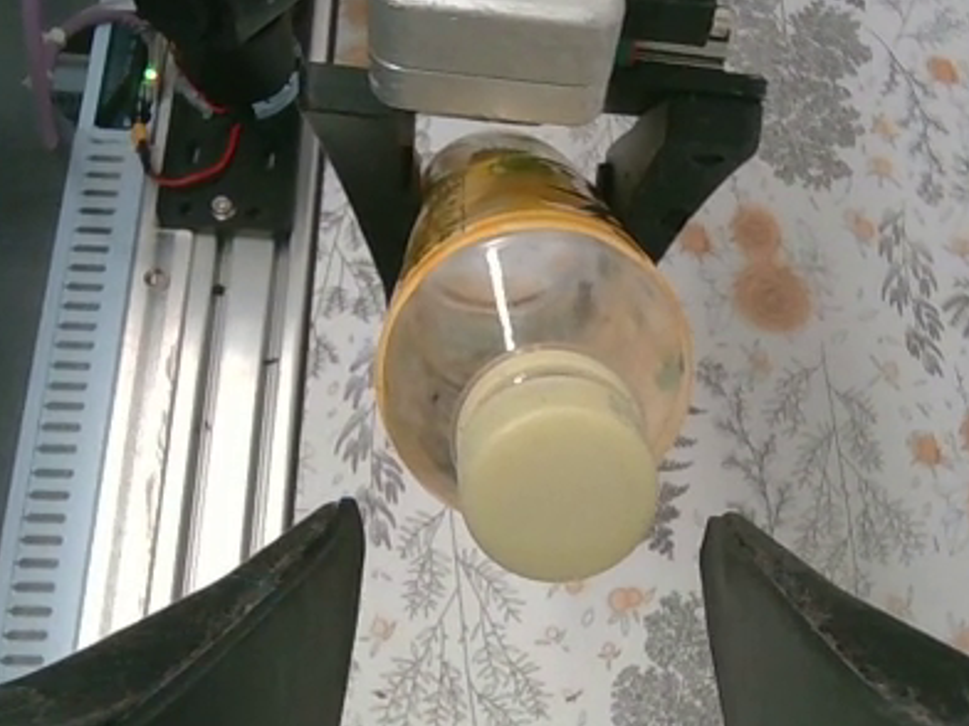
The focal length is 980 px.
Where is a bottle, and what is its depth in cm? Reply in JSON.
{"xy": [532, 354], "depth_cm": 15.1}
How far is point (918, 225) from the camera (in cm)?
58.4
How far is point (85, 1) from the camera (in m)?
0.56
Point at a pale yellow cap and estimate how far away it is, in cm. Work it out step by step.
Location: (554, 465)
Edge pixels: (556, 349), (556, 581)
Apparent size = 581 − 349 = 232 px
Actual size ≈ 3.5 cm
Distance = focal length × actual size / apparent size = 980 × 3.5 / 232 = 14.8 cm
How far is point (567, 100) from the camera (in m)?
0.17
